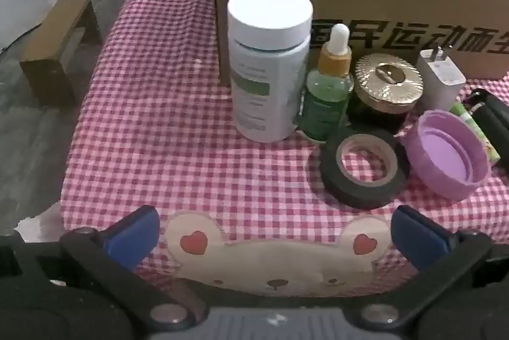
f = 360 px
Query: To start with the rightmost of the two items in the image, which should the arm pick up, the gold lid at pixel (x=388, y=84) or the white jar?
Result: the gold lid
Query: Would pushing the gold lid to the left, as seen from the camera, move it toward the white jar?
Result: yes
